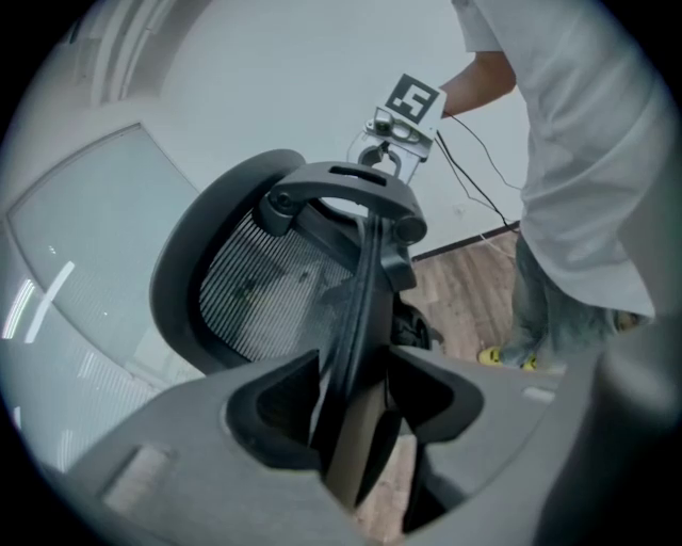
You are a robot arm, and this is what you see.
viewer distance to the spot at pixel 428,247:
120.5 cm
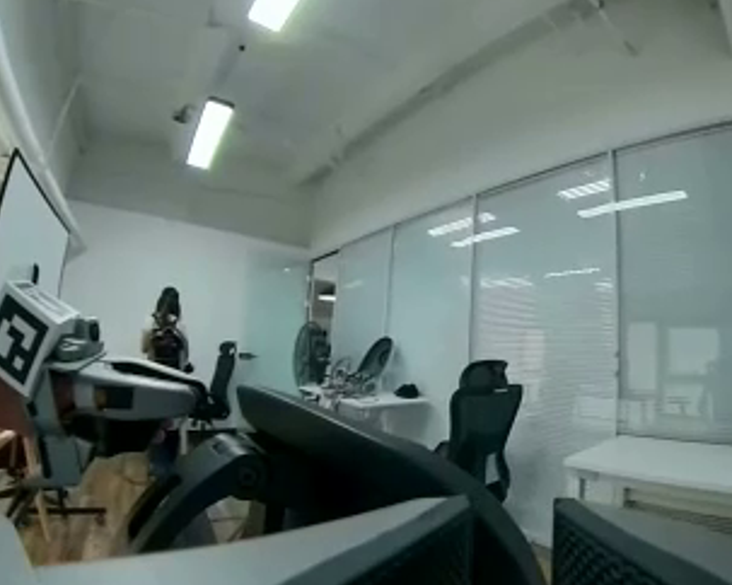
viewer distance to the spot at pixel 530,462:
190.4 cm
